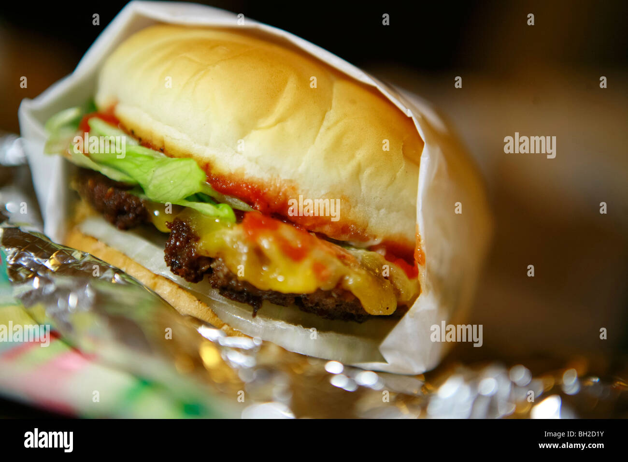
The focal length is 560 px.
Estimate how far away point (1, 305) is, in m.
0.153
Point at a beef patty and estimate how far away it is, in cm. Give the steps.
Pixel: (204, 265)
Edge pixels: (78, 192), (402, 315)
Size in pixels = √((402 - 78)² + (315 - 192)²) = 347 px
True size ≈ 9.6 cm
Distance from the camera = focal length · true size / size in pixels = 560 · 9.6 / 347 = 15.5 cm
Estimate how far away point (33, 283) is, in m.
0.151
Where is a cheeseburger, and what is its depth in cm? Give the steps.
Pixel: (244, 182)
Edge pixels: (65, 110), (420, 257)
Size in pixels = √((420 - 65)² + (257 - 110)²) = 384 px
True size ≈ 10.6 cm
Distance from the camera = focal length · true size / size in pixels = 560 · 10.6 / 384 = 15.5 cm
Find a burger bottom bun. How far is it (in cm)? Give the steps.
Pixel: (149, 280)
Edge pixels: (68, 233), (244, 335)
Size in pixels = √((244 - 68)² + (335 - 233)²) = 203 px
True size ≈ 5.8 cm
Distance from the camera = focal length · true size / size in pixels = 560 · 5.8 / 203 = 16.0 cm
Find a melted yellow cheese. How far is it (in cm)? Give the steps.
Pixel: (296, 261)
Edge pixels: (153, 219), (417, 295)
Size in pixels = √((417 - 153)² + (295 - 219)²) = 275 px
True size ≈ 7.2 cm
Distance from the camera = focal length · true size / size in pixels = 560 · 7.2 / 275 = 14.7 cm
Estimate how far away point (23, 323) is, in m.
0.153
